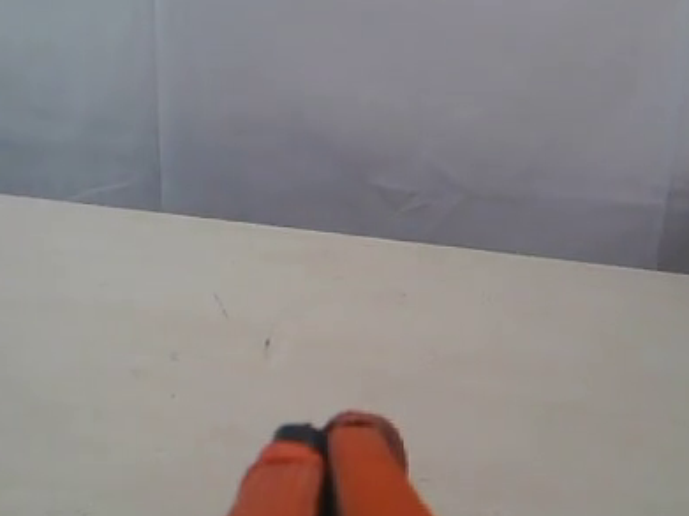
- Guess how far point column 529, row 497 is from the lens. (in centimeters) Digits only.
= 46.2
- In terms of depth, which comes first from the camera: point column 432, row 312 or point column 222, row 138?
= point column 432, row 312
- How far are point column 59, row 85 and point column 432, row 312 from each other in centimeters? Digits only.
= 49.2
